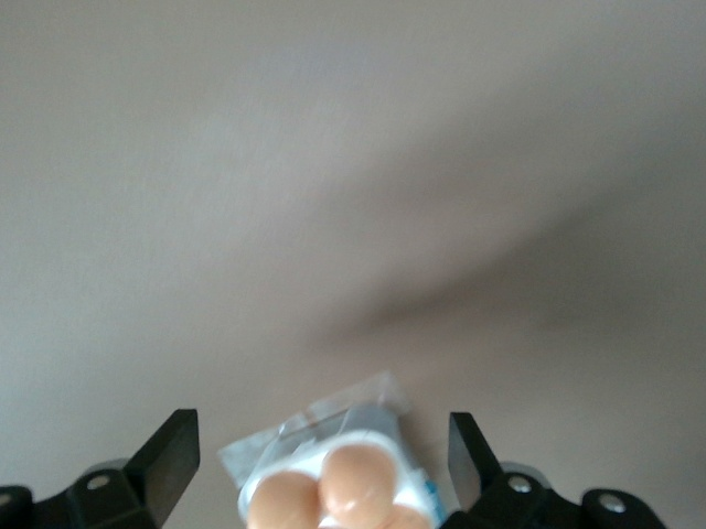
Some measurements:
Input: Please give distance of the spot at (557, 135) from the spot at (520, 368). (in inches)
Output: 5.2 inches
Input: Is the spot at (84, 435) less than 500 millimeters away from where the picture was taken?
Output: Yep
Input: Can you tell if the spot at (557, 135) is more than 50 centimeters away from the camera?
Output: Nope
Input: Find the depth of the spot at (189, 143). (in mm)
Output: 237 millimeters
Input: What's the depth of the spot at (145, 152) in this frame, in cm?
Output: 24.1 centimeters
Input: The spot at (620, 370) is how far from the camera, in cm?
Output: 24.2 centimeters
